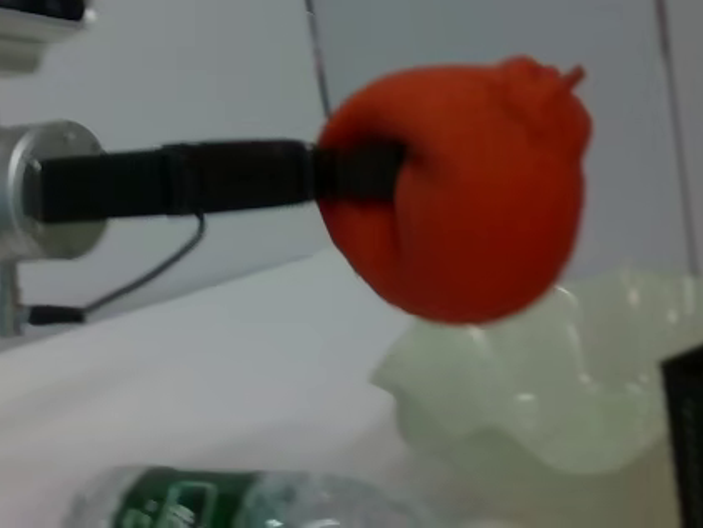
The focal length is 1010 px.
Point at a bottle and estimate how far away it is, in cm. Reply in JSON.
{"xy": [125, 495], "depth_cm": 39.1}
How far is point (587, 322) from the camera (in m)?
0.540
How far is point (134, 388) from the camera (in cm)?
67.4
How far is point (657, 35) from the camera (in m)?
0.595
